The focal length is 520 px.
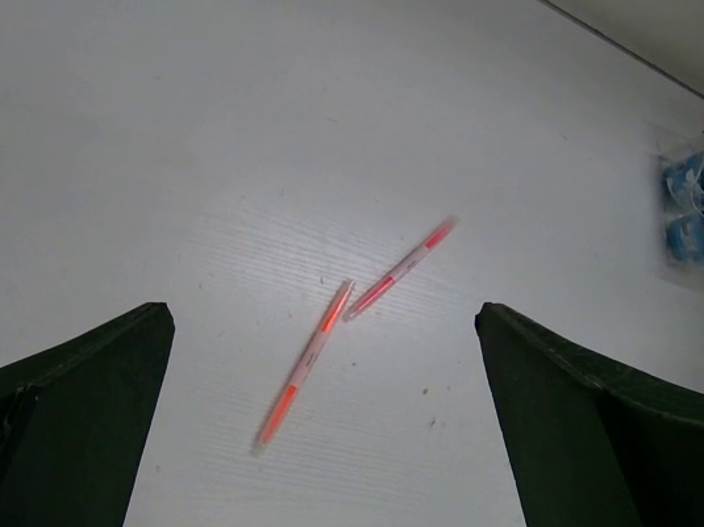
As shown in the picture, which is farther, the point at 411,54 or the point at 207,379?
the point at 411,54

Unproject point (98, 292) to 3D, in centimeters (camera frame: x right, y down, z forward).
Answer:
(-17.6, 2.0, 35.2)

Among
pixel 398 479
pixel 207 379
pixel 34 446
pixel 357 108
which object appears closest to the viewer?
pixel 34 446

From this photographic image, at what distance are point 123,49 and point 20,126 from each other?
9.9 cm

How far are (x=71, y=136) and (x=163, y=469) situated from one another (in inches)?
9.65

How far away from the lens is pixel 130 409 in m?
0.12

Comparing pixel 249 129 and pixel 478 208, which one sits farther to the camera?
pixel 478 208

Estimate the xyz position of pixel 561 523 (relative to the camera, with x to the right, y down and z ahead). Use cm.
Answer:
(4.0, 5.0, 9.9)

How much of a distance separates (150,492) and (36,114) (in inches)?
10.81

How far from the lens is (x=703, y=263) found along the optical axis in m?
0.60

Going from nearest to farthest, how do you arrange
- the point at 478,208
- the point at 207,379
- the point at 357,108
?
the point at 207,379 < the point at 357,108 < the point at 478,208

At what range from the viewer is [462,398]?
0.46m

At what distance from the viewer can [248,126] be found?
0.43 m

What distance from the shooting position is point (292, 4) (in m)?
0.47

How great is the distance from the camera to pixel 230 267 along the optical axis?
0.40 metres

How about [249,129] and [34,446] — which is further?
[249,129]

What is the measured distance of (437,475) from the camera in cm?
43.1

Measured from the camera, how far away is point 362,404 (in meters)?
0.42

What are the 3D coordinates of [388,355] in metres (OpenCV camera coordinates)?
(0.031, 0.077, 0.435)

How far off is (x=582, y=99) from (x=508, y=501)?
46.2cm

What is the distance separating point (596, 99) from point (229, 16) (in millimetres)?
449

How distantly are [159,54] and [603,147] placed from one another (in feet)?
1.65

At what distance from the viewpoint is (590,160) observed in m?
0.60
